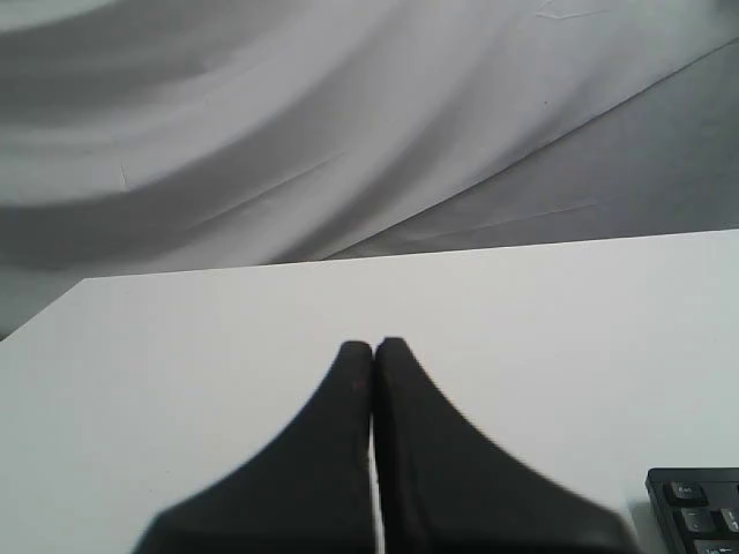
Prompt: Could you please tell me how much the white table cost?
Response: I can't tell from the photo.

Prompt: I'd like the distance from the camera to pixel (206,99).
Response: Approximately 107.9 cm.

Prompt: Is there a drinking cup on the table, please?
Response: No, there isn't.

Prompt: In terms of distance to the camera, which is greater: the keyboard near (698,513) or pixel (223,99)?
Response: Looks like pixel (223,99).

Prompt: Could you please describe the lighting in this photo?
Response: The lighting is soft and diffuse, leaving the white tabletop bright and fairly even.

